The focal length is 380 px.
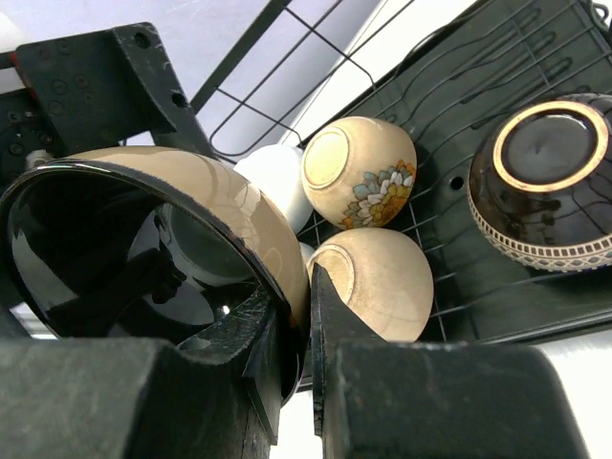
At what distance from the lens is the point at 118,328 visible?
16.2 cm

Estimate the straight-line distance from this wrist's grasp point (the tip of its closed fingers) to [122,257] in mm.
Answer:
76

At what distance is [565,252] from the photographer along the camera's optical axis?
211 millimetres

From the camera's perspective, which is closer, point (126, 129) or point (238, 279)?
point (238, 279)

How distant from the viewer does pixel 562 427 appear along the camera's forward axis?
0.030 meters

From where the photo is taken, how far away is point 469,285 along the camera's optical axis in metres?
0.316

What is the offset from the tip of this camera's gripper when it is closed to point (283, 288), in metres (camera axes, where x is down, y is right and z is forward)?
(-0.001, -0.003, -0.040)

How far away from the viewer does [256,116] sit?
1.677 ft

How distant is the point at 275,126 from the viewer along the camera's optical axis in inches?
20.88

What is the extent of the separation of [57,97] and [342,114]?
0.343 metres

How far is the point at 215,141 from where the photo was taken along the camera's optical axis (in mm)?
518

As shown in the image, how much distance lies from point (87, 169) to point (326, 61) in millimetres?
495

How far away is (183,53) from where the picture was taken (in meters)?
0.515

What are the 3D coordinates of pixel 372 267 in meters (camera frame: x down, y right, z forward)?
(0.030, 0.044, 0.284)

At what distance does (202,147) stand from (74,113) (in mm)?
60

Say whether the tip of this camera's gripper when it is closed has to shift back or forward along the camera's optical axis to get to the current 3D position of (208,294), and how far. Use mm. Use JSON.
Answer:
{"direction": "forward", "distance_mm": 22}

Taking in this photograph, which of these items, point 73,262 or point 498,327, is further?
point 498,327

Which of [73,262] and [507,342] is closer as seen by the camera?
[73,262]

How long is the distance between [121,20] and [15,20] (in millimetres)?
111

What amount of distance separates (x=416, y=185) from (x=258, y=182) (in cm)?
16.7

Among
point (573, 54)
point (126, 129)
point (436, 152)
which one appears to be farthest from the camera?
point (436, 152)

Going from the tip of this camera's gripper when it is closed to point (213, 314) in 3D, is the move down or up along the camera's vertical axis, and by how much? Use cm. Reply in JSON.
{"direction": "down", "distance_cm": 2.1}

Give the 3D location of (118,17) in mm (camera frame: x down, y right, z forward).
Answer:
(-259, -242, 460)

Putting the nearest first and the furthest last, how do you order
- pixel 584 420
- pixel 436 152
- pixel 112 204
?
1. pixel 112 204
2. pixel 584 420
3. pixel 436 152

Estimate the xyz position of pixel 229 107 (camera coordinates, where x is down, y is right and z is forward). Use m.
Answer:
(-0.157, -0.111, 0.494)

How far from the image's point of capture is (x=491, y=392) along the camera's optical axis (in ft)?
0.101

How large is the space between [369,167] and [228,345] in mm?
269
